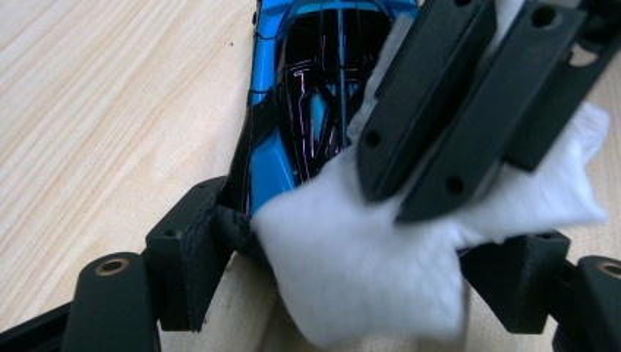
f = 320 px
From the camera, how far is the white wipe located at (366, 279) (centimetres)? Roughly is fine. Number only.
6

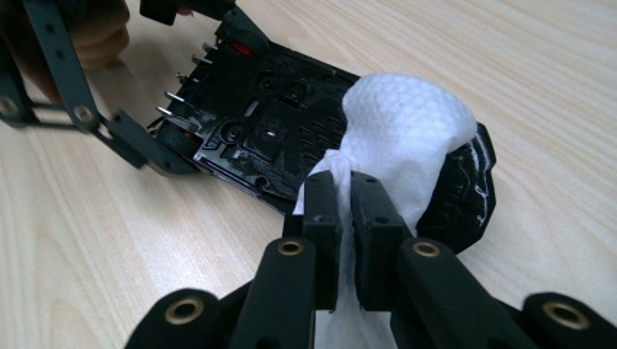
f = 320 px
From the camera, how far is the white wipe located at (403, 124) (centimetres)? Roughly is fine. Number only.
9

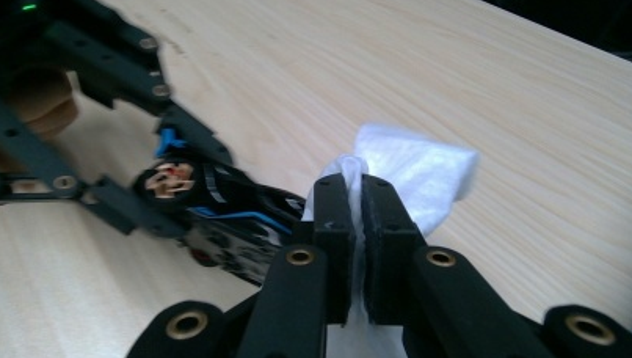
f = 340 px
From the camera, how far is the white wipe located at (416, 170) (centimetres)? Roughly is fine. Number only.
9

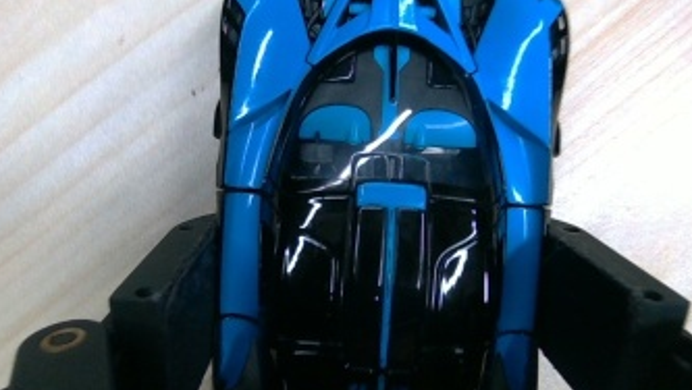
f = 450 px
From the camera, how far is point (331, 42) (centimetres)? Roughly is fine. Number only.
8

